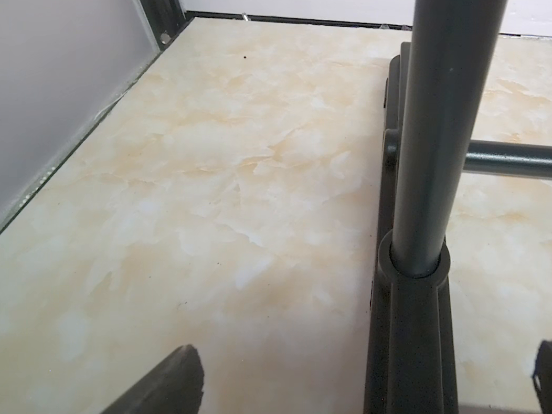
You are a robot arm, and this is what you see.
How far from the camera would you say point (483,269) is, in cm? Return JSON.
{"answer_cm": 17.9}
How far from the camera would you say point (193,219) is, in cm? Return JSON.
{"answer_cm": 23.1}
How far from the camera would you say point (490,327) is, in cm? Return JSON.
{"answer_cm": 16.2}
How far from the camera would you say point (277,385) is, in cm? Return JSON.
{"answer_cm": 16.9}
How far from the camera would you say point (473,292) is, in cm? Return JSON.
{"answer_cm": 17.3}
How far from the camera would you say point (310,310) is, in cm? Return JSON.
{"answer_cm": 18.5}
